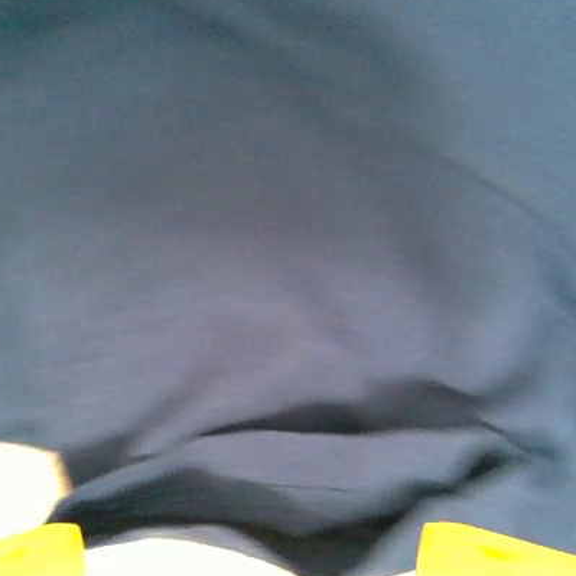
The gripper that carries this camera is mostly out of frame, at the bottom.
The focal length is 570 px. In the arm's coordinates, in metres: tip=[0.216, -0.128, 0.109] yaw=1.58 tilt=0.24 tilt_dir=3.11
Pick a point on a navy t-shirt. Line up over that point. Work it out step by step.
Navy t-shirt: pixel (254, 280)
Where the gripper would land: (245, 386)
Offset right in the image ≈ 0.003 m
Offset up in the image ≈ 0.034 m
Image right, in the arm's axes = (cos(yaw), sin(yaw)) = (cos(1.58), sin(1.58)) = (-0.009, 1.000)
Image up, in the arm's axes = (-sin(yaw), cos(yaw)) = (-1.000, -0.009)
Move = offset right × image right + offset up × image up = 0.003 × (-0.009, 1.000) + 0.034 × (-1.000, -0.009) = (-0.034, 0.003) m
New position = tip + move = (0.216, -0.128) + (-0.034, 0.003) = (0.182, -0.125) m
Length of the move = √((-0.034)² + 0.003²) = 0.034 m
Lined up before the move (within 0.02 m)? 0.034 ≥ 0.02, so no
